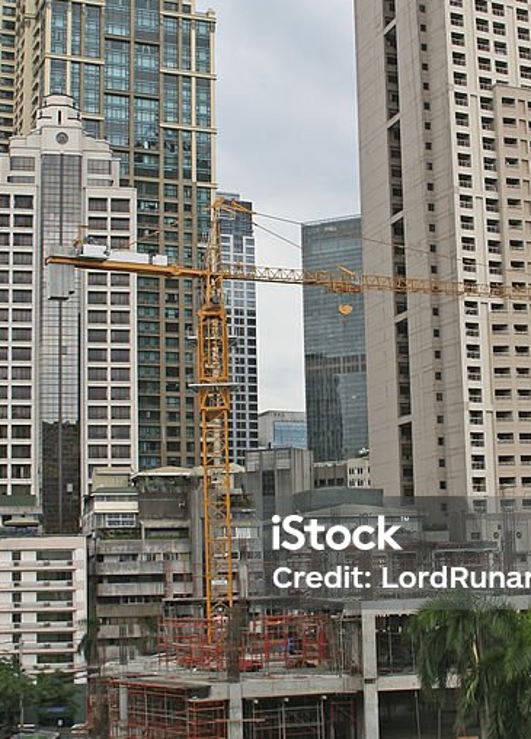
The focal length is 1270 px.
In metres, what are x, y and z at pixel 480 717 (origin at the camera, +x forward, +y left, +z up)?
(44.88, -7.56, -12.23)

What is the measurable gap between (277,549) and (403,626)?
8.95m

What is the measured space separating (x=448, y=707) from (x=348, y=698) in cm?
526

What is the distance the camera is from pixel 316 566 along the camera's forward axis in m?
60.6

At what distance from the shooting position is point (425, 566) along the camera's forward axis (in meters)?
62.0

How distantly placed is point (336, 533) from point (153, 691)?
1286 centimetres

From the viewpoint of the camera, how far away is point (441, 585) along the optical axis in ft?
203

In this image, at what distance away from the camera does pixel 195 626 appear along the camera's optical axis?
2606 inches

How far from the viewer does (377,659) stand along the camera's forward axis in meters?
55.0

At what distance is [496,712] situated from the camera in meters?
40.6

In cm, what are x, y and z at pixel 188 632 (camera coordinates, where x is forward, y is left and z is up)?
(7168, 424, -1464)

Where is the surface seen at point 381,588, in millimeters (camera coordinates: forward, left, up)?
(60402, -5523, -10378)

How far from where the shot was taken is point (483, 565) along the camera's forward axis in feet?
224

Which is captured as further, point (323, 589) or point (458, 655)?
point (323, 589)

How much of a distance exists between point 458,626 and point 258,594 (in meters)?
23.9

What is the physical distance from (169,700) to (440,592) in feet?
46.6

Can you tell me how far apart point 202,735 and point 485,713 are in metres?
14.1

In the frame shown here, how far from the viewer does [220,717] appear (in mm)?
51123

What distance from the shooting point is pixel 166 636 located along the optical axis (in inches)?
2567
